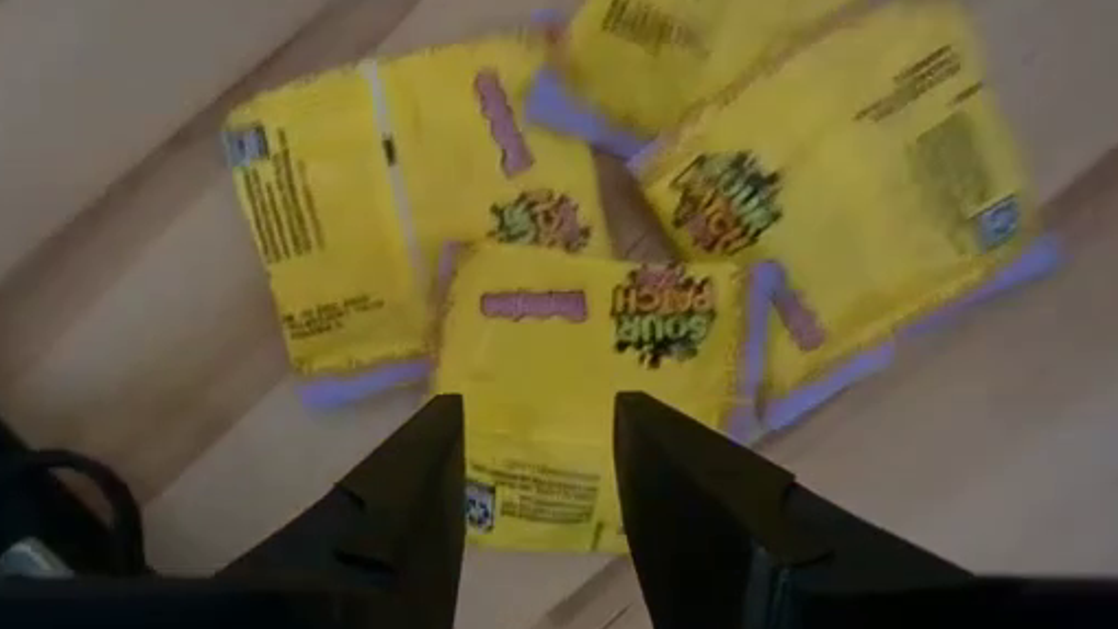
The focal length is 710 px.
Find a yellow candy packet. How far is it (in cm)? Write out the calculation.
Position in the image: (842, 174)
Edges: (777, 61), (920, 318)
Apparent span = √((920 - 777)² + (318 - 61)²) = 294 px
Actual span ≈ 6.9 cm
Distance from the camera = focal length × actual span / apparent span = 710 × 6.9 / 294 = 16.7 cm
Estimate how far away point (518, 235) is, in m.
0.162
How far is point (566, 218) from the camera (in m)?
0.163
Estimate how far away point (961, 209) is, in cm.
15.9
